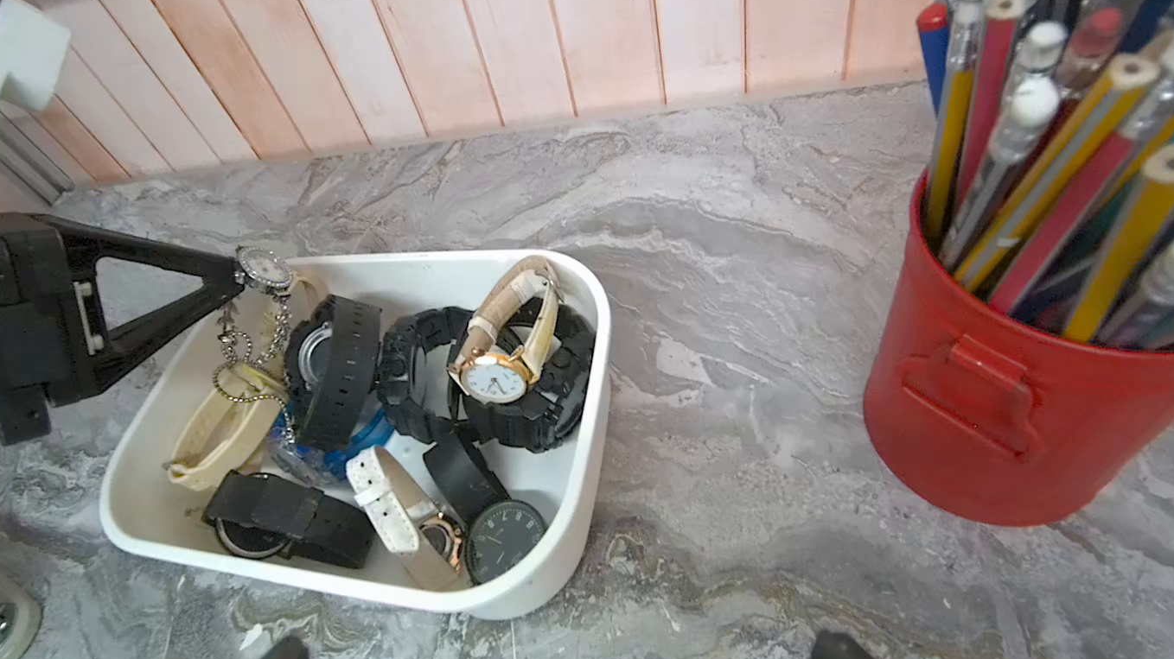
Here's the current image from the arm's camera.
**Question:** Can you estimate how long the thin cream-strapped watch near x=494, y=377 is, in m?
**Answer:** 0.076 metres end to end.

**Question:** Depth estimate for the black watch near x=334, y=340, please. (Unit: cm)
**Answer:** Roughly 27.7 centimetres.

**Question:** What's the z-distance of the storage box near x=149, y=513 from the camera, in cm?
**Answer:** Estimated at 29.1 centimetres.

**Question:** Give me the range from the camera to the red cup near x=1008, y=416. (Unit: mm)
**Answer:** The camera is 185 millimetres from the red cup near x=1008, y=416.

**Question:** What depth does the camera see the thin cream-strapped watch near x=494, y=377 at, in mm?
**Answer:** Estimated at 264 millimetres.

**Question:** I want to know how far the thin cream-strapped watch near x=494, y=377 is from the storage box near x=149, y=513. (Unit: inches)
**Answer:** Around 7.5 inches.

